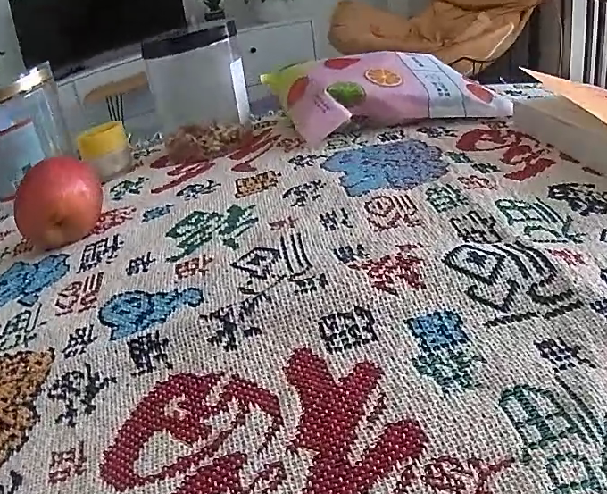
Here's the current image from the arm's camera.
<question>Is the spot at (345, 280) less than 400 mm away from where the picture was taken?</question>
<answer>Yes.</answer>
<question>From the camera's point of view, is the spot at (595, 335) more than 420 mm away?</question>
<answer>No.</answer>
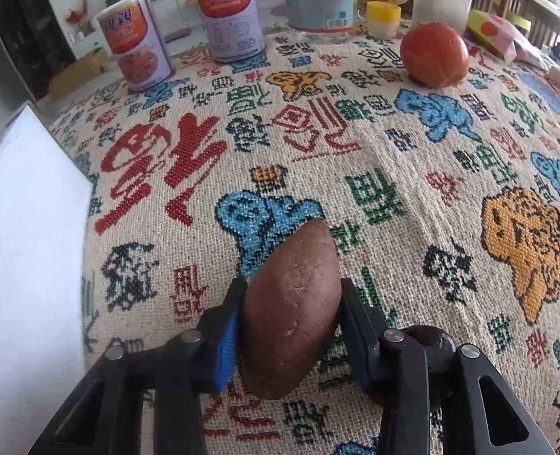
<question>Is the spot at (264, 122) less than 100 mm away from where the picture was taken?</question>
<answer>No.</answer>
<question>From the camera's point of view, is the spot at (227, 251) more than 300 mm away?</question>
<answer>No.</answer>
